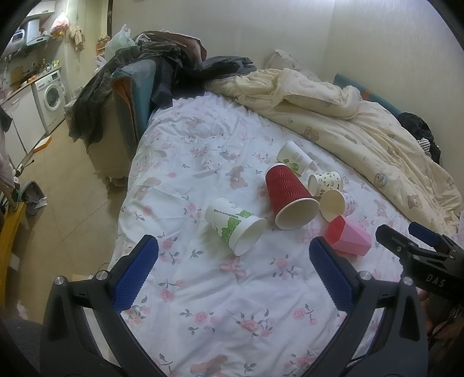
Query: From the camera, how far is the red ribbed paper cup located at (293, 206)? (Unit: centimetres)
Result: Approx. 29.3 cm.
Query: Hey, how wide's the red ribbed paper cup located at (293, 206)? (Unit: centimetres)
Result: Approx. 7.3 cm.
